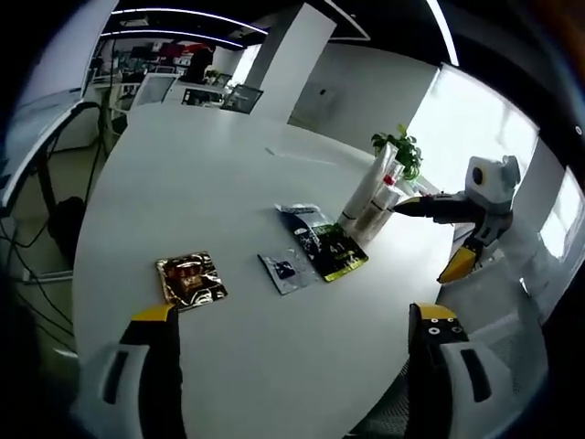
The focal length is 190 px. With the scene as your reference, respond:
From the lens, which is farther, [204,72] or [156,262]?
[204,72]

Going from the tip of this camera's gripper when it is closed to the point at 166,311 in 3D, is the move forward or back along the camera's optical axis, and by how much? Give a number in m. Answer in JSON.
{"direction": "back", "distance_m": 0.041}

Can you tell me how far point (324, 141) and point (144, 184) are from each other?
112.1 cm

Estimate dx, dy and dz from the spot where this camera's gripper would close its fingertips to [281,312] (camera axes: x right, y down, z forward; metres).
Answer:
(-0.013, 0.048, 0.064)

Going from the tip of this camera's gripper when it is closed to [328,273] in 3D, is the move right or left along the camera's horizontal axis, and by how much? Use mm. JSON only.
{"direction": "right", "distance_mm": 48}

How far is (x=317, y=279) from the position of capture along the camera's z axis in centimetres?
24.6

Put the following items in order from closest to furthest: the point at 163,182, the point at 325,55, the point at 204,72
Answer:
1. the point at 163,182
2. the point at 204,72
3. the point at 325,55

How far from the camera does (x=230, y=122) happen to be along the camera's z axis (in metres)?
0.699

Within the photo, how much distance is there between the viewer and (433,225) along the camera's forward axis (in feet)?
2.633

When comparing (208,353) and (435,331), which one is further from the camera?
(208,353)

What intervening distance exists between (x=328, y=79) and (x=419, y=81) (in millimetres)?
1682

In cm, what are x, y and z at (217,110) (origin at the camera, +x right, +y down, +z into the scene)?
(-40.8, -56.4, 81.9)

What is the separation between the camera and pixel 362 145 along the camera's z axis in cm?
267.6

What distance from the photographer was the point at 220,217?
26.2cm

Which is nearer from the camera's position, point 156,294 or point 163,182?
point 156,294

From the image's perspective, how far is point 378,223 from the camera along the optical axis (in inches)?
13.69

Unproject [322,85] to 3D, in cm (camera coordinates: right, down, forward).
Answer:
(49.0, -251.9, 296.9)

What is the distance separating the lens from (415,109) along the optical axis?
78.56 inches

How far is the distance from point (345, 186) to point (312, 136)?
67.6 cm

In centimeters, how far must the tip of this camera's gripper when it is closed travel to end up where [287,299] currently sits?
8.9

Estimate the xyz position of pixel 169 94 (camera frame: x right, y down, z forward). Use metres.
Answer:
(-1.347, -1.329, 1.393)

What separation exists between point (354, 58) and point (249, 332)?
389.6 cm

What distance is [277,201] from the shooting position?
1.169 feet

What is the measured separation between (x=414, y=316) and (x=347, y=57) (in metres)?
3.985

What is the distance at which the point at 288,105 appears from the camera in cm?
272.1

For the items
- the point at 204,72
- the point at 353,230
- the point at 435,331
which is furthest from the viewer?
the point at 204,72

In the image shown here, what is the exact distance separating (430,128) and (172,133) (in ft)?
9.420
